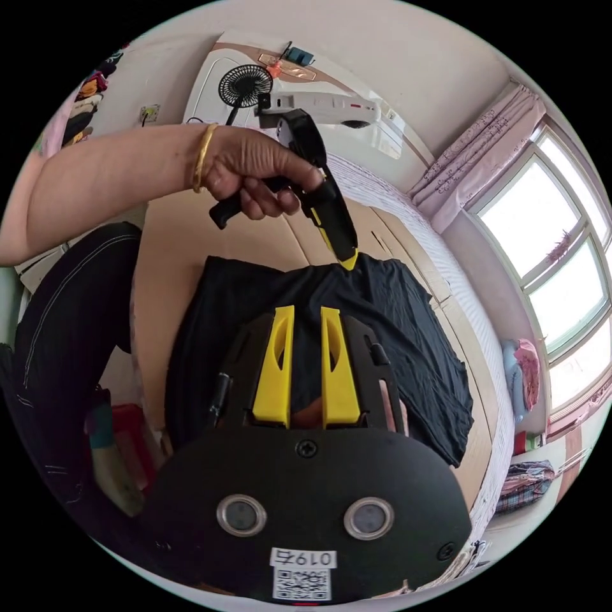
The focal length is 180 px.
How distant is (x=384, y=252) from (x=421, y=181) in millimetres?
2276

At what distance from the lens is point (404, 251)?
32.48 inches

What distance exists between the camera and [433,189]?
68.19 inches

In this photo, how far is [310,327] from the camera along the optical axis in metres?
0.32

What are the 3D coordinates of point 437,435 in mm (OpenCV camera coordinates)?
(342, 323, 328)

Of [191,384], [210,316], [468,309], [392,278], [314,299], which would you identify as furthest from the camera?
[468,309]

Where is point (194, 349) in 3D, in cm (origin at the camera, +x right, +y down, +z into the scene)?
(-16.0, 5.3, 22.1)

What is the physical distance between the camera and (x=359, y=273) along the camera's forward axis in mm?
478

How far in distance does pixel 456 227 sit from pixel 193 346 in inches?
115.61

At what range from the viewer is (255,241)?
0.37 meters

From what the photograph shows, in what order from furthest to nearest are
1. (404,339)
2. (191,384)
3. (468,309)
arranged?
(468,309) → (404,339) → (191,384)

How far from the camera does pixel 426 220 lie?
1.87 metres

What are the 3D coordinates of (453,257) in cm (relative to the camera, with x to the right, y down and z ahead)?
(187.7, -68.5, 179.0)

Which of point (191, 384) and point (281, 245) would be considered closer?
point (191, 384)

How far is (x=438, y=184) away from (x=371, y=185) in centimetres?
133.8

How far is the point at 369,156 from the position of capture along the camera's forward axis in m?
1.36

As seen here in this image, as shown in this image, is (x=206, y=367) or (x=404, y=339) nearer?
(x=206, y=367)

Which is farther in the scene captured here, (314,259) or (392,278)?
(392,278)

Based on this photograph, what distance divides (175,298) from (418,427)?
0.56 meters

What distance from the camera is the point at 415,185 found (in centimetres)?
187.4

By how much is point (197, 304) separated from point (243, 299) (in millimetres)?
75

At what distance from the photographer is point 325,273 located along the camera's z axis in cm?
39.0

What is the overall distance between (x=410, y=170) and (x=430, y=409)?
2601 mm
